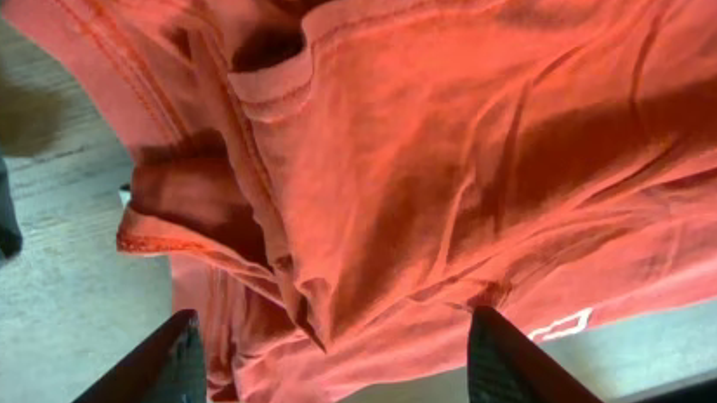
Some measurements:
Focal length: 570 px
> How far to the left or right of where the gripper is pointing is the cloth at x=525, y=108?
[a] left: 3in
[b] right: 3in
[b]
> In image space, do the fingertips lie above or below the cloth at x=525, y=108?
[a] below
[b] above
[a]
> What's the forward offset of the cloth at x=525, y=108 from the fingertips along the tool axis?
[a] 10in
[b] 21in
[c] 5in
[c]
